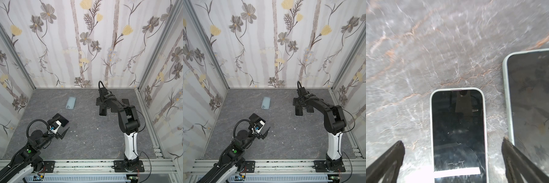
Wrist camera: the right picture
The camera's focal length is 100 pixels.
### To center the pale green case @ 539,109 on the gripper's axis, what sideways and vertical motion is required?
Just 0.114 meters right and 0.004 meters up.

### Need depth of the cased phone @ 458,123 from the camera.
I'd estimate 0.142 meters.

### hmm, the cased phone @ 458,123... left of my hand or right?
Easy: right.

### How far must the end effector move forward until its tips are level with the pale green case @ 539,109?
0.044 meters from the fingertips.

